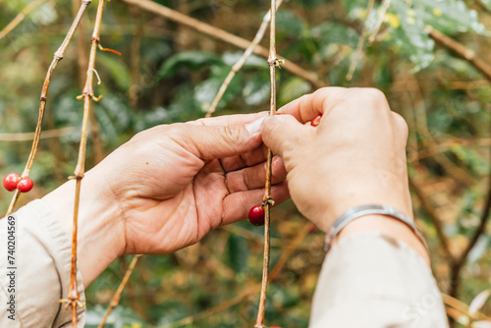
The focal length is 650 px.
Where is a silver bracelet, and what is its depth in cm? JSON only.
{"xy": [367, 211], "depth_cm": 43.3}
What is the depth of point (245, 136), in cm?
55.7
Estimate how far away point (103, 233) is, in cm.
57.5
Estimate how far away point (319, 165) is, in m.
0.462
